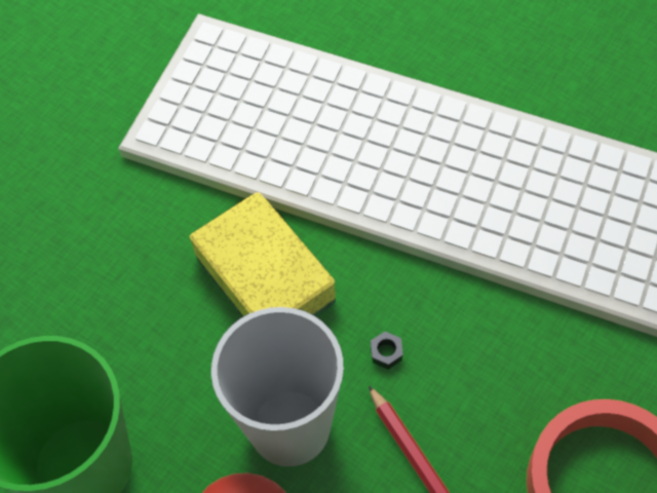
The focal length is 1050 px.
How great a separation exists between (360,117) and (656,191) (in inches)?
8.19

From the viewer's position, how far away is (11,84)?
786 millimetres

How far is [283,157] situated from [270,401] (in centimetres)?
17.2

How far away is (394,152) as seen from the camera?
0.725 m

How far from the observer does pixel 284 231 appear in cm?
68.2

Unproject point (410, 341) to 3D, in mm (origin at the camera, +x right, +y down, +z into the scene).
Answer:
(52, 61, 676)

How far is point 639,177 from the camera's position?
0.712 metres

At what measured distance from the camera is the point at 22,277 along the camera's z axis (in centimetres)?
70.9

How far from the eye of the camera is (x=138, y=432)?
654mm

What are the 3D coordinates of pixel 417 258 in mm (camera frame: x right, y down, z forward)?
(59, 8, 705)

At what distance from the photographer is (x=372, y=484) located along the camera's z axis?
0.633 m

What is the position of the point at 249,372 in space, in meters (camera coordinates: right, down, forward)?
(-0.046, 0.074, 0.618)

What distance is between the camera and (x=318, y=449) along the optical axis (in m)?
0.631

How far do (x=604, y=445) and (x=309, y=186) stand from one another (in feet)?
0.834

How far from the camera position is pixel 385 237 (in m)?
0.699

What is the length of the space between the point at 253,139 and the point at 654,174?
0.276m
